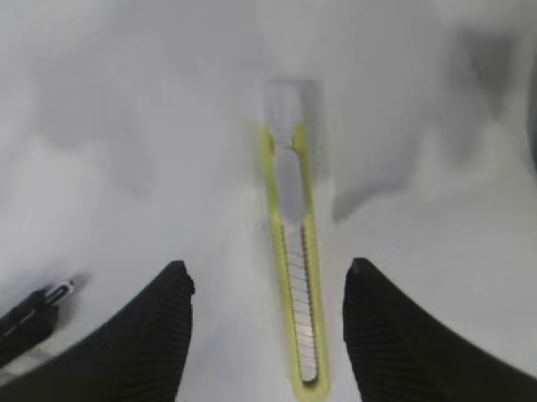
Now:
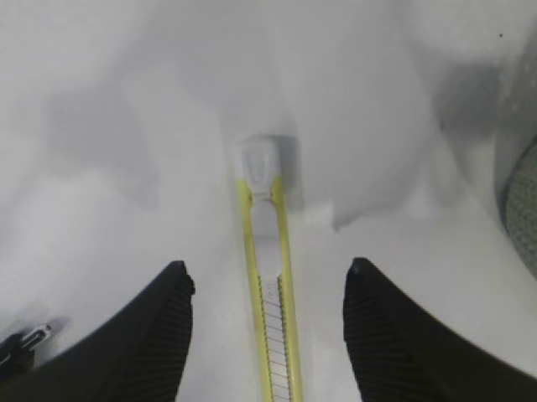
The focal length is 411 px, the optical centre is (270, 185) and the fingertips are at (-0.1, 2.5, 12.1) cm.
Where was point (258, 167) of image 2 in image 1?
[280, 113]
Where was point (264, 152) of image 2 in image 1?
[287, 98]
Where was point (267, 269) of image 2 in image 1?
[290, 218]
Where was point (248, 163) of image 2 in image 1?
[271, 110]
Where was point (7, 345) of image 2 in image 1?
[30, 301]
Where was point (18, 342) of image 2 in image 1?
[43, 298]
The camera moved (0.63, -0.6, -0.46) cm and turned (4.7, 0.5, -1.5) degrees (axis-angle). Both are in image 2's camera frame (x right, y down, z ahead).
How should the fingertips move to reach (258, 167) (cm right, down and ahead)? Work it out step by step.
In image 1: (280, 113)
Lens distortion: small
Corrected for the turn = (280, 113) rotated by (-4.7, -0.5, 1.5) degrees = (278, 148)
Shift in x = 278 - 258 = 20 px
Pixels from centre = 278 - 270 = 8 px
Depth = (focal length · move right - pixels from centre · move ahead) / shift = (411 · 0.63 - 8 · (-0.46)) / 20 = (258.93 - (-3.68)) / 20 = 262.61 / 20 = 13.1 cm
Right of the camera = (x - centre x) · depth / focal length = (258 - 270) · 13.1 / 411 = -0.4 cm
Down from the camera = (y - centre y) · depth / focal length = (167 - 185) · 13.1 / 411 = -0.6 cm
Offset = (right, down, depth) - fingertips = (-0.4, -0.6, 13.1) - (-0.1, 2.5, 12.1) = (-0.3, -3.1, 1.0) cm
Between the fingers? no
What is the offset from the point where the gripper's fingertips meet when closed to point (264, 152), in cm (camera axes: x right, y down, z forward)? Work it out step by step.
In image 1: (287, 98)
Lens distortion: small
Corrected for the turn = (287, 98) rotated by (-4.7, -0.5, 1.5) degrees = (285, 133)
Shift in x = 285 - 264 = 21 px
Pixels from centre = 285 - 270 = 15 px
Depth = (focal length · move right - pixels from centre · move ahead) / shift = (411 · 0.63 - 15 · (-0.46)) / 21 = (258.93 - (-6.9)) / 21 = 265.83 / 21 = 12.7 cm
Right of the camera = (x - centre x) · depth / focal length = (264 - 270) · 12.7 / 411 = -0.2 cm
Down from the camera = (y - centre y) · depth / focal length = (152 - 185) · 12.7 / 411 = -1.0 cm
Offset = (right, down, depth) - fingertips = (-0.2, -1.0, 12.7) - (-0.1, 2.5, 12.1) = (-0.1, -3.5, 0.6) cm
Between the fingers? no
